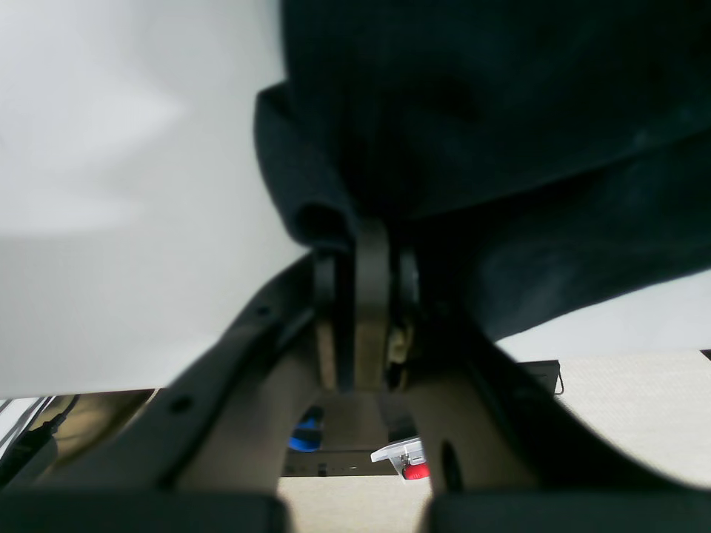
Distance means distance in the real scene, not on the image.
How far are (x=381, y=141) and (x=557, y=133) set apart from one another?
4.8 centimetres

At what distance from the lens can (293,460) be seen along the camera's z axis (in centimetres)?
65.8

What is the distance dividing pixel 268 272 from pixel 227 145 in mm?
44

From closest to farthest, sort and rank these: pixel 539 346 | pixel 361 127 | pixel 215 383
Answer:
pixel 215 383, pixel 361 127, pixel 539 346

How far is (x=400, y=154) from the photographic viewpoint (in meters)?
0.110

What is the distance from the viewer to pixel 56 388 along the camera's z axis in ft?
0.588

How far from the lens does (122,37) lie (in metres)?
0.108

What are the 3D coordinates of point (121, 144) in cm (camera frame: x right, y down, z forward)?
(-7.1, -3.7, 12.2)

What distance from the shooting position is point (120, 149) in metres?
0.123

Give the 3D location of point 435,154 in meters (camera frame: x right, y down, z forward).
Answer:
(0.022, -0.031, 0.111)

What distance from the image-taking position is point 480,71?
0.103 metres

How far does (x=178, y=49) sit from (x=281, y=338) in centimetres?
8.4

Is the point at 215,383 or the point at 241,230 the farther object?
the point at 241,230

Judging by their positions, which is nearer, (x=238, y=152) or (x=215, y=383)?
(x=215, y=383)

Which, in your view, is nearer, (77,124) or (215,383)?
(215,383)

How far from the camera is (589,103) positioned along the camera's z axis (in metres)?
0.106

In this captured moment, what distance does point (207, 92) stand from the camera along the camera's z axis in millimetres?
113

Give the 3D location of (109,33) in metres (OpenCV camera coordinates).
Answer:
(-0.066, -0.062, 0.108)

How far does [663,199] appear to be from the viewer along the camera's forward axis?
0.113m

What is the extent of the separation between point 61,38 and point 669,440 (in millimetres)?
1709

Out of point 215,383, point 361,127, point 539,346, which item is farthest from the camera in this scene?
point 539,346

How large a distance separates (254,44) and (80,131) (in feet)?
0.200
